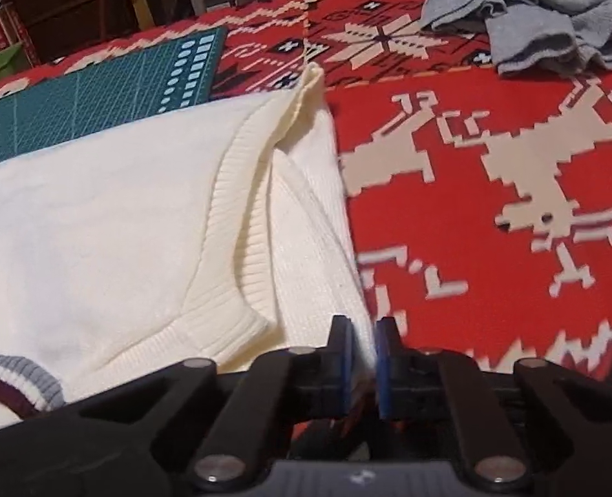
At which pixel can you see the crumpled grey garment, and how far away, in m?

column 541, row 1, 0.29 meters

Give the pixel coordinates of a red patterned blanket.

column 610, row 110

